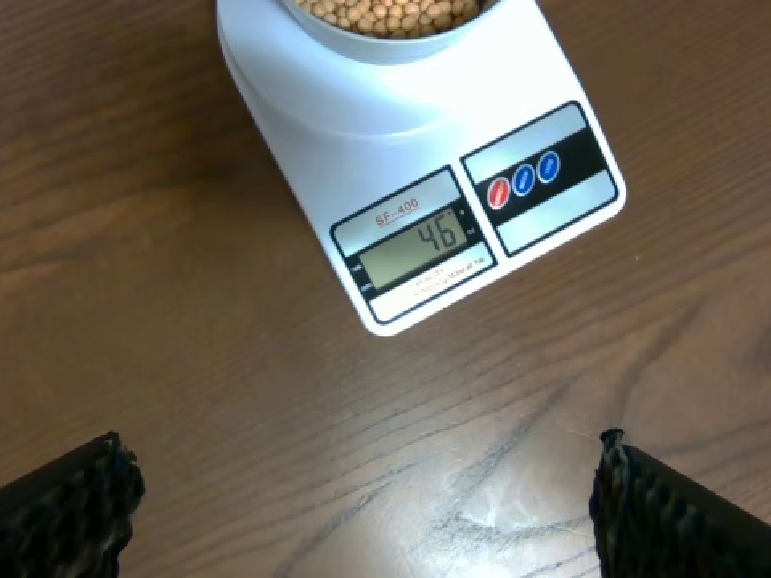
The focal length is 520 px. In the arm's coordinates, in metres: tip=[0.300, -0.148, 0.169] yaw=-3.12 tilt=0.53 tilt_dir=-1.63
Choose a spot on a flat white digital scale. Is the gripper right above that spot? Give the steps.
Flat white digital scale: at (399, 161)
Going straight down, the gripper lands at: (350, 378)
Error right in the picture ≈ 0.021 m
Error up in the picture ≈ 0.108 m
Picture right, in the arm's axes = (cos(yaw), sin(yaw)) = (cos(-3.12), sin(-3.12)) = (-1.000, -0.022)
Picture up, in the arm's axes = (-sin(yaw), cos(yaw)) = (0.022, -1.000)
Move = error right × picture right + error up × picture up = 0.021 × (-1.000, -0.022) + 0.108 × (0.022, -1.000) = (-0.019, -0.108) m
Goal = tip + move = (0.300, -0.148) + (-0.019, -0.108) = (0.281, -0.256) m
Length of the move = √((-0.019)² + (-0.108)²) = 0.110 m
Lined up (within 0.02 m)? 0.110 ≥ 0.02, so no
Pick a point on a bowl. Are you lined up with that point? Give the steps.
Bowl: at (383, 47)
Going straight down, the gripper lands at: (350, 378)
Error right in the picture ≈ 0.010 m
Error up in the picture ≈ 0.140 m
Picture right, in the arm's axes = (cos(yaw), sin(yaw)) = (cos(-3.12), sin(-3.12)) = (-1.000, -0.022)
Picture up, in the arm's axes = (-sin(yaw), cos(yaw)) = (0.022, -1.000)
Move = error right × picture right + error up × picture up = 0.010 × (-1.000, -0.022) + 0.140 × (0.022, -1.000) = (-0.007, -0.140) m
Goal = tip + move = (0.300, -0.148) + (-0.007, -0.140) = (0.293, -0.288) m
Length of the move = √((-0.007)² + (-0.140)²) = 0.140 m
Lined up (within 0.02 m)? 0.140 ≥ 0.02, so no
